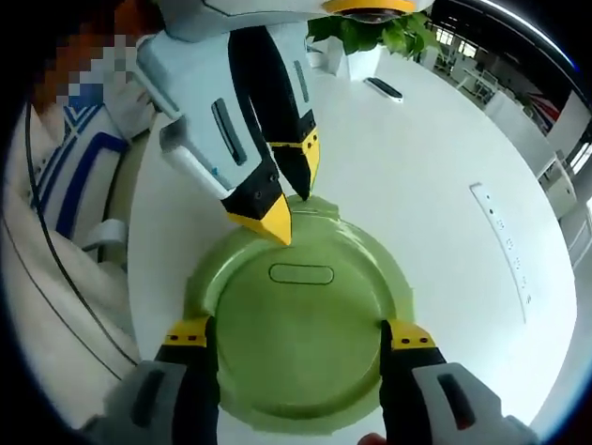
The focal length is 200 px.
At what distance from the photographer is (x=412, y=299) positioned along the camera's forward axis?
109 mm

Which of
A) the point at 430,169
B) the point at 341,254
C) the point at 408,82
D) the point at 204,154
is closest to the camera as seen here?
the point at 204,154

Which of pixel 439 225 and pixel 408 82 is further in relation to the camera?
pixel 408 82

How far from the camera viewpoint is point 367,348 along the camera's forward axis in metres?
0.100

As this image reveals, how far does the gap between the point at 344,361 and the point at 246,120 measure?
13.7 centimetres

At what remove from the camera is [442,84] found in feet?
1.747

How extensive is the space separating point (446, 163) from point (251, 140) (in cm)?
36.9

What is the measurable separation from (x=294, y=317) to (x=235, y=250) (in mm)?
58

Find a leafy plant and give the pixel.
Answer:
(371, 30)

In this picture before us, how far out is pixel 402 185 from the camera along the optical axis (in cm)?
25.5

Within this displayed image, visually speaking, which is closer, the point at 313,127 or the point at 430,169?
the point at 313,127

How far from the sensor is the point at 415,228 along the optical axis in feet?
0.732

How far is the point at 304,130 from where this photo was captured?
110mm

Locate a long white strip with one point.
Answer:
(508,247)

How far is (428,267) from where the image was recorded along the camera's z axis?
198 mm

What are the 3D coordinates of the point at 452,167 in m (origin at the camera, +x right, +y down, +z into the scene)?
(0.291, -0.107, 0.277)

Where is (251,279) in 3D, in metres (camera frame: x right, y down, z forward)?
(-0.029, 0.037, 0.126)

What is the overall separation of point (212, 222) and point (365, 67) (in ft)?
1.749

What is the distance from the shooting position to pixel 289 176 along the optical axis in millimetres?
142
